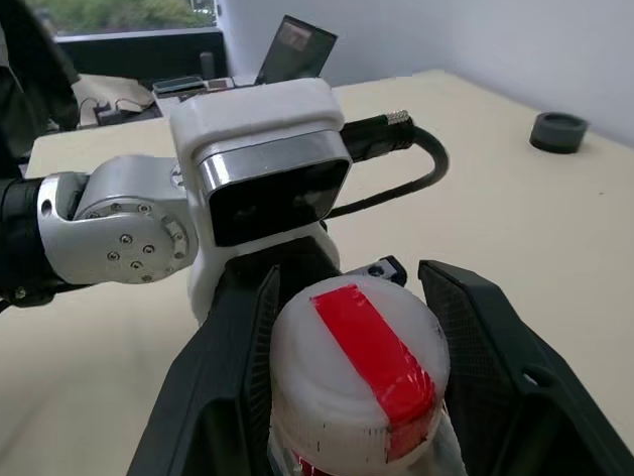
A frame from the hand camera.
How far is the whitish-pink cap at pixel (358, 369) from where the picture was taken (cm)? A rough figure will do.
About 8 cm
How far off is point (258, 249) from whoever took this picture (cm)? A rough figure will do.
About 14 cm
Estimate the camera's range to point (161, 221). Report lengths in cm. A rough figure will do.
About 20 cm
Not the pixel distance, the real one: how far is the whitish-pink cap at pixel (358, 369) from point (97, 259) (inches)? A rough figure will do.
About 7 in
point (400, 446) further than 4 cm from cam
Yes
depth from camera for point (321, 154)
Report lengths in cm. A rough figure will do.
About 11 cm
